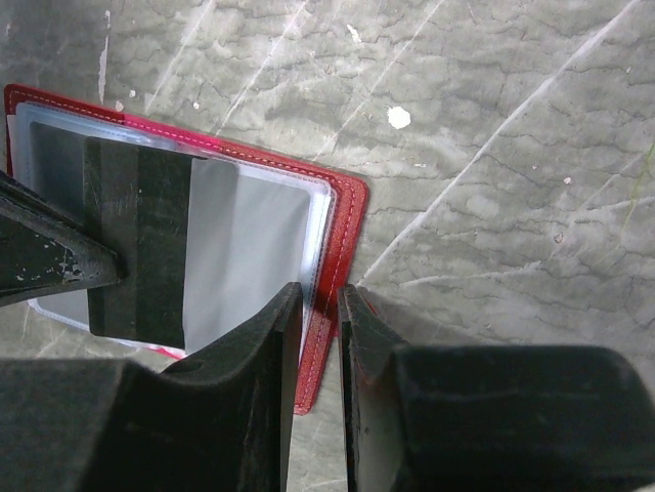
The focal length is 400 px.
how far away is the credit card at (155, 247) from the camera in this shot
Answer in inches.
6.3
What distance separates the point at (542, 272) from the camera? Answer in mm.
132
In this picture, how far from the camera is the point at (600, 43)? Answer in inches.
4.3
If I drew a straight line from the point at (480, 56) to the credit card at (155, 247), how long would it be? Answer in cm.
13.4
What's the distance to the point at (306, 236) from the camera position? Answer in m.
0.147
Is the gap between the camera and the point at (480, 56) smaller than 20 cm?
Yes
